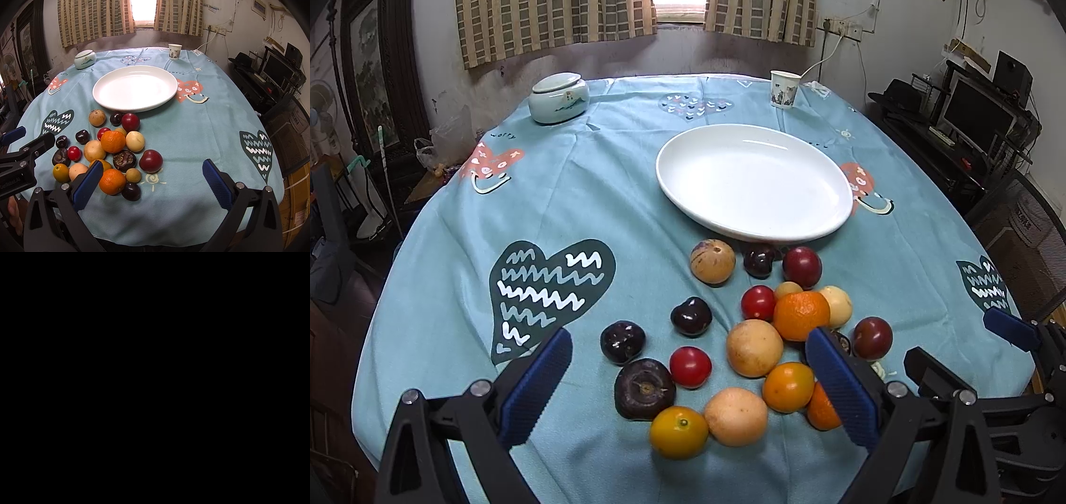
Input: depth from camera for the light blue heart-print cloth at (x=203, y=125)
Roughly is fine.
Output: 27 centimetres
Input: How much farther from the camera is the point at (x=131, y=106) than the point at (x=79, y=180)? Roughly is fine.
Output: 24 centimetres
Input: how far apart the light blue heart-print cloth at (x=203, y=125) and the point at (x=131, y=106)
Roughly is fine.
Output: 19 centimetres
Input: Give me the depth of the point at (x=190, y=44). Roughly is fine.
Output: 100 centimetres
